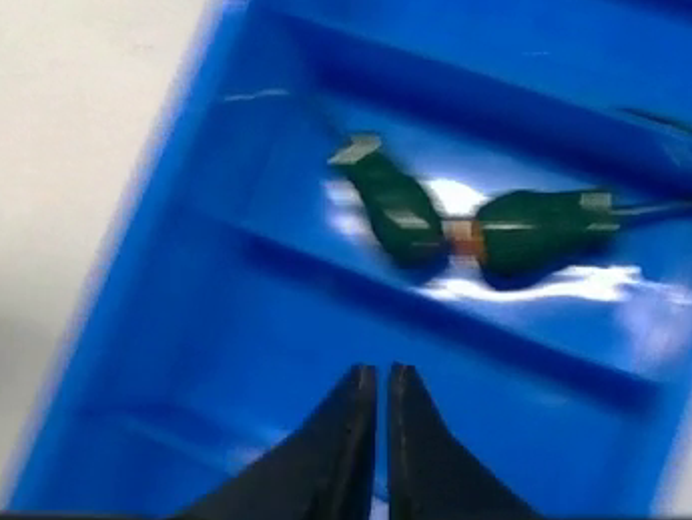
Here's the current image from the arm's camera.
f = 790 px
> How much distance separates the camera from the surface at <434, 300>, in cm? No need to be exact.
Maybe 28 cm.
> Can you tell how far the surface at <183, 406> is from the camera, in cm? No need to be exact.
35 cm or so.
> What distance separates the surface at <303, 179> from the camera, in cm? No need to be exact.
It's roughly 35 cm from the lens.
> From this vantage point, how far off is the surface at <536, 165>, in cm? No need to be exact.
Roughly 33 cm from the viewpoint.
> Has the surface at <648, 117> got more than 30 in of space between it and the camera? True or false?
False
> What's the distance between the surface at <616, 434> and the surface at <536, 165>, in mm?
Somewhere around 115 mm.
